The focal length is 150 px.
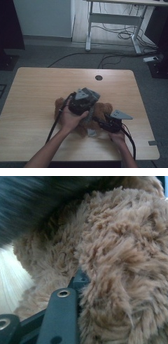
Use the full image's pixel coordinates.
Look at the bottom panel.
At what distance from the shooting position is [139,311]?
6.4 cm

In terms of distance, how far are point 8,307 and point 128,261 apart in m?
0.216

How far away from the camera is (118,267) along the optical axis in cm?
6.9

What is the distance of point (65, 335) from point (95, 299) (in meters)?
0.022

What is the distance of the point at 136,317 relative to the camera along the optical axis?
64mm

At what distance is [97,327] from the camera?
6.9 cm

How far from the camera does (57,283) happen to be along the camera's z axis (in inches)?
3.92

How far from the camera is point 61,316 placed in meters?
0.061

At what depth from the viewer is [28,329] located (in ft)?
0.219

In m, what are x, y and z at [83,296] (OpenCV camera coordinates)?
(0.000, 0.017, 0.073)

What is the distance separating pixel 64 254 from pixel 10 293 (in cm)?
20.1

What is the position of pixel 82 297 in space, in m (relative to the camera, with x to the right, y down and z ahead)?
(-0.001, 0.018, 0.074)

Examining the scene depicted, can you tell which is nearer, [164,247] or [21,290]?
[164,247]

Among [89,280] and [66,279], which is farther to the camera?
[66,279]

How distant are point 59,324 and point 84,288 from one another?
22mm

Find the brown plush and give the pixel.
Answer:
(129,256)

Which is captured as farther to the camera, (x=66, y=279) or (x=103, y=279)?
(x=66, y=279)

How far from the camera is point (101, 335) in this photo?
2.68 inches
